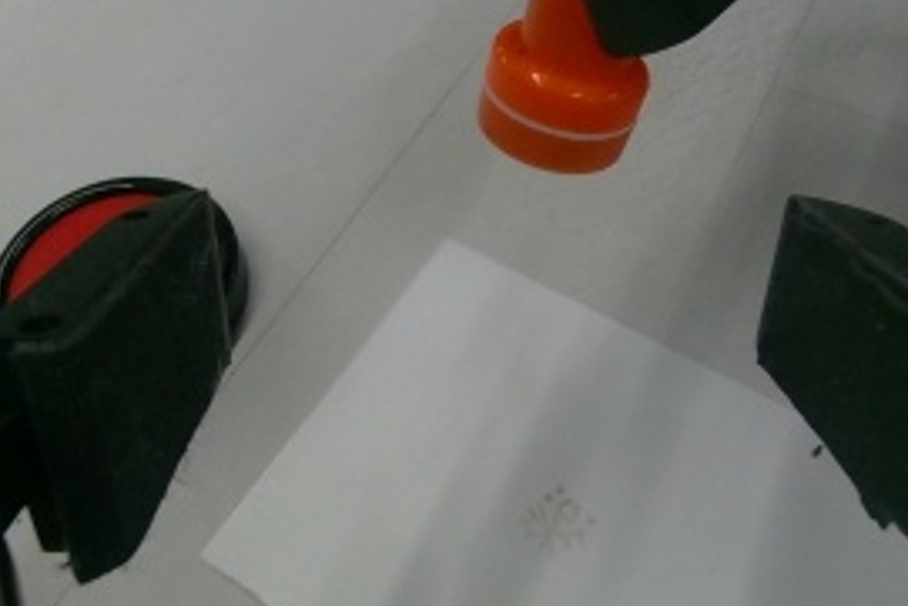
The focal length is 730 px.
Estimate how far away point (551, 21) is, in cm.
10.5
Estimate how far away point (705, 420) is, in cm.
17.8
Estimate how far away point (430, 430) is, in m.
0.18
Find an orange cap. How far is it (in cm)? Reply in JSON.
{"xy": [561, 95], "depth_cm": 10.8}
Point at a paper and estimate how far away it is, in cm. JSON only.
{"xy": [547, 523], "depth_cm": 16.7}
